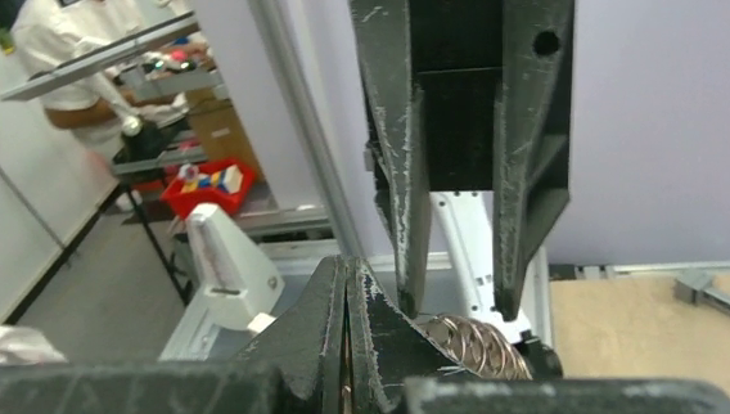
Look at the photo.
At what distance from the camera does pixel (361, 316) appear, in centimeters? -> Around 10.0 centimeters
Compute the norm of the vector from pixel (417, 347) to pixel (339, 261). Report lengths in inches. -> Around 2.2 inches
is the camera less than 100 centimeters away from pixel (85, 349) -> No
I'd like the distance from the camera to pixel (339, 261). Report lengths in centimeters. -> Around 13.8 centimeters
